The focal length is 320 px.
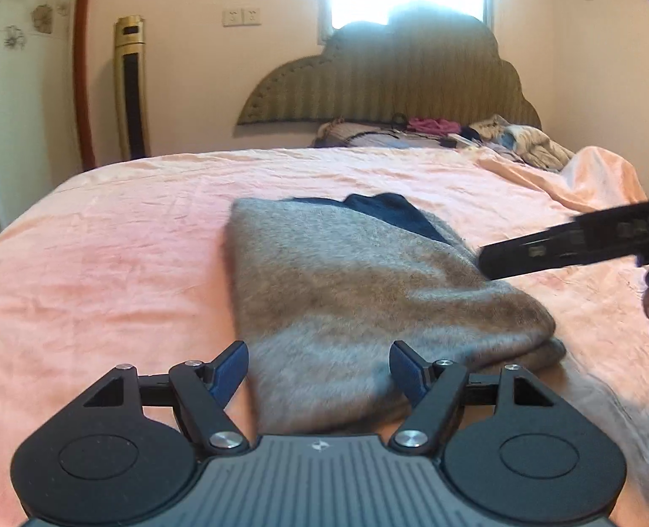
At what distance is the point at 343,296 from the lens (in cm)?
18.7

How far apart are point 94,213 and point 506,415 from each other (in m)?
0.475

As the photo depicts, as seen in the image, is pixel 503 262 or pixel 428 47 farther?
pixel 428 47

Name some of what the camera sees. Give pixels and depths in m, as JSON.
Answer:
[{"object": "grey sweater", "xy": [358, 294], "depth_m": 0.189}, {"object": "pink bedspread", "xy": [113, 260], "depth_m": 0.256}]

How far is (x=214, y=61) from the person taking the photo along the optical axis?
107.2 cm

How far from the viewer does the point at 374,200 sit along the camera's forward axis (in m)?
0.335

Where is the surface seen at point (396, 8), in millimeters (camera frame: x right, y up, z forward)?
(356, 1248, 1131)

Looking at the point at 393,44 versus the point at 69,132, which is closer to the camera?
the point at 69,132

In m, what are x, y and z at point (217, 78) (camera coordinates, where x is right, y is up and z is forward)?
(-0.450, 0.786, 1.114)

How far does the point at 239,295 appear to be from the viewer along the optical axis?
0.637ft

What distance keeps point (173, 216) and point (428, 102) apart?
4.986ft

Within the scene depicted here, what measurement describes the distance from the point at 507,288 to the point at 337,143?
1065mm

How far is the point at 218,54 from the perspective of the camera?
1062mm

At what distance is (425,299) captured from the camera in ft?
0.639

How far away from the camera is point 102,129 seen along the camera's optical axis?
1049 mm

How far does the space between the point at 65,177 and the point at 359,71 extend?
1.366 metres

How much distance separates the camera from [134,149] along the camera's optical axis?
98.3 cm

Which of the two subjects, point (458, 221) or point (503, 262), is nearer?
point (503, 262)
